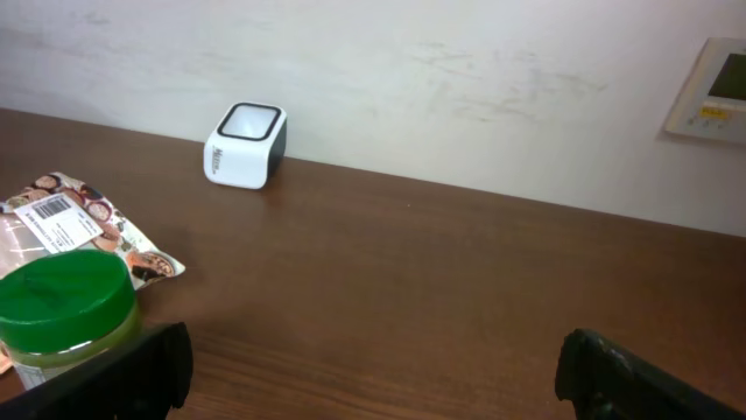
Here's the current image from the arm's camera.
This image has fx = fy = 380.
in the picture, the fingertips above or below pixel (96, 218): Below.
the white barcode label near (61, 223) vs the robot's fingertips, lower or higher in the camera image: Higher.
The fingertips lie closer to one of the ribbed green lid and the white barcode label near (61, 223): the ribbed green lid.
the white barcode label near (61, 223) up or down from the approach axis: Down.
